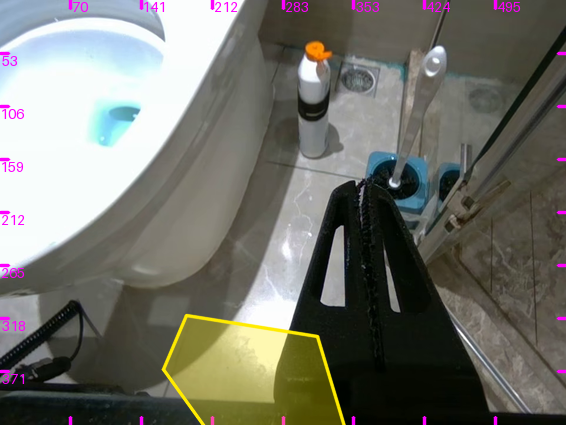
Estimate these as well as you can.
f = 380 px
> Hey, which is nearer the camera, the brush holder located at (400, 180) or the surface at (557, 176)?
The brush holder located at (400, 180) is nearer.
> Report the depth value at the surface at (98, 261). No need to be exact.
Roughly 42 centimeters from the viewpoint.
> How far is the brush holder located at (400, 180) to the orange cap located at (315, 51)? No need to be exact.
The distance is about 25 centimeters.
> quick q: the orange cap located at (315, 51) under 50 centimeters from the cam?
No.
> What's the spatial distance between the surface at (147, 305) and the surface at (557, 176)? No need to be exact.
90 centimeters or so.
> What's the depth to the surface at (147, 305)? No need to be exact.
Roughly 74 centimeters from the viewpoint.
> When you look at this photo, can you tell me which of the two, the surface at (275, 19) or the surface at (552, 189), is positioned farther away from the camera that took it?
The surface at (275, 19), I'd say.
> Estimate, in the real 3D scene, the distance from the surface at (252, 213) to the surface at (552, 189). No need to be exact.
~65 centimeters
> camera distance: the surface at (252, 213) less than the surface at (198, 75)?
No.
